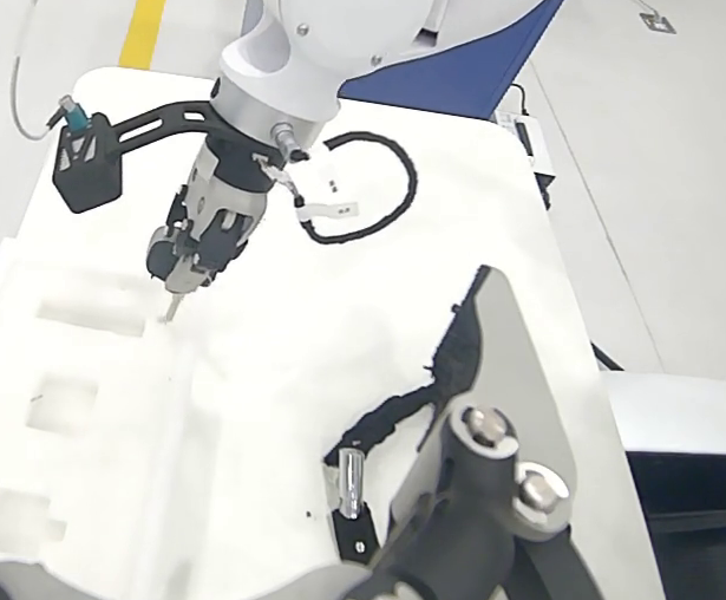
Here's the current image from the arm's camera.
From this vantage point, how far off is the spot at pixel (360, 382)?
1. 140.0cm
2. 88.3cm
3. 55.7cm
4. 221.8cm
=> 3
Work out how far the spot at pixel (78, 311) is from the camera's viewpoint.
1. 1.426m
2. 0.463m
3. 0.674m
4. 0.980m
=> 2
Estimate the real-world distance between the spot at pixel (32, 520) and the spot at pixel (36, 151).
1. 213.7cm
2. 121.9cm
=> 2
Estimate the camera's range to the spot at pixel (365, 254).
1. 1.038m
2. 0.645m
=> 2
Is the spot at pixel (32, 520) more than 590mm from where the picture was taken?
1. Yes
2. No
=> 2
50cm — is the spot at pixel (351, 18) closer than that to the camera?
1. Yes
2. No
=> 1
